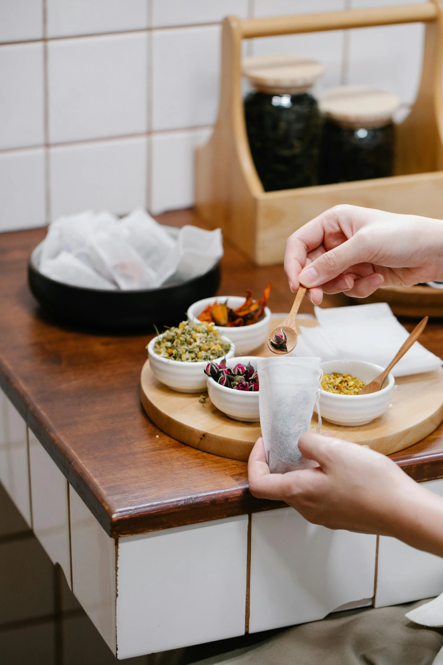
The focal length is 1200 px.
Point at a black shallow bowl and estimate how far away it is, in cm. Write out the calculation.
Location: (118, 300)
Edge pixels: (36, 298), (214, 294)
Apparent span = sqrt((214 - 36)^2 + (298 - 294)^2) = 178 px
True span ≈ 17.8 cm
Depth = focal length * true span / apparent span = 1200 * 17.8 / 178 = 120.0 cm
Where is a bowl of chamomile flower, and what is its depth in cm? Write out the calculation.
Location: (187, 355)
Edge pixels: (152, 370), (227, 337)
Apparent span = sqrt((227 - 152)^2 + (370 - 337)^2) = 82 px
True span ≈ 7.3 cm
Depth = focal length * true span / apparent span = 1200 * 7.3 / 82 = 106.8 cm
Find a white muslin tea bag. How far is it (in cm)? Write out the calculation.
Location: (287, 407)
Edge pixels: (282, 473), (290, 357)
Apparent span = sqrt((290 - 282)^2 + (473 - 357)^2) = 116 px
True span ≈ 9.4 cm
Depth = focal length * true span / apparent span = 1200 * 9.4 / 116 = 97.2 cm
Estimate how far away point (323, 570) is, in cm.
102.7
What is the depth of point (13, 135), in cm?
142.9
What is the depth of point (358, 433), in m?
1.006
